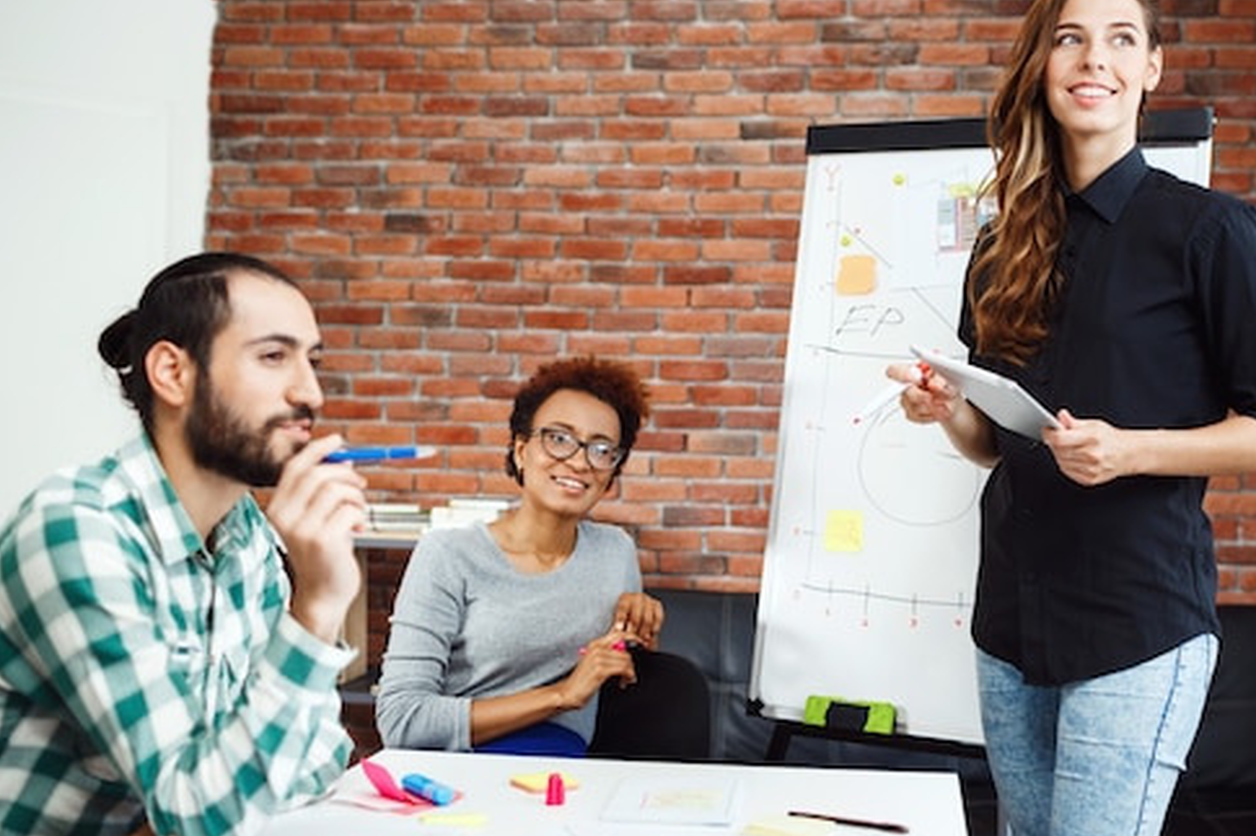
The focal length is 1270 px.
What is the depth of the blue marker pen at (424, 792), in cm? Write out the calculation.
Edges: (401, 777), (453, 801)
True span across the line of sight ~ 6.5 cm
Span in the image = sqrt((453 - 401)**2 + (801 - 777)**2) = 57 px
Distance from the camera = focal length * true span / span in the image = 1270 * 6.5 / 57 = 144.8 cm
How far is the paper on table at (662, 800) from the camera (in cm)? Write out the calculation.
Edges: (607, 800), (739, 802)
True span across the line of sight ~ 14.9 cm
Span in the image = sqrt((739 - 607)**2 + (802 - 800)**2) = 132 px
Distance from the camera = focal length * true span / span in the image = 1270 * 14.9 / 132 = 143.4 cm
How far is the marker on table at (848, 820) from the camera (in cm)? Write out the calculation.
Edges: (787, 814), (909, 830)
True span across the line of sight ~ 13.6 cm
Span in the image = sqrt((909 - 787)**2 + (830 - 814)**2) = 123 px
Distance from the camera = focal length * true span / span in the image = 1270 * 13.6 / 123 = 140.4 cm
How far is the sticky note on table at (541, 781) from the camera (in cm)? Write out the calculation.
Edges: (509, 785), (578, 781)
True span across the line of sight ~ 8.2 cm
Span in the image = sqrt((578 - 509)**2 + (785 - 781)**2) = 69 px
Distance from the camera = focal length * true span / span in the image = 1270 * 8.2 / 69 = 150.9 cm
